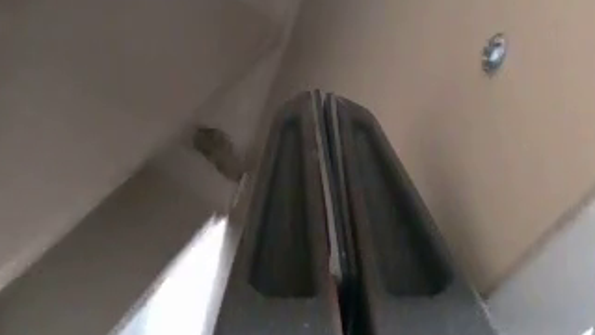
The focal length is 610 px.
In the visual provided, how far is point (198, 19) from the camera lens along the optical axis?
0.48 metres

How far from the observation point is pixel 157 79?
428 mm

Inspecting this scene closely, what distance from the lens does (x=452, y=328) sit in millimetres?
74

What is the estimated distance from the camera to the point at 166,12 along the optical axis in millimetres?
474
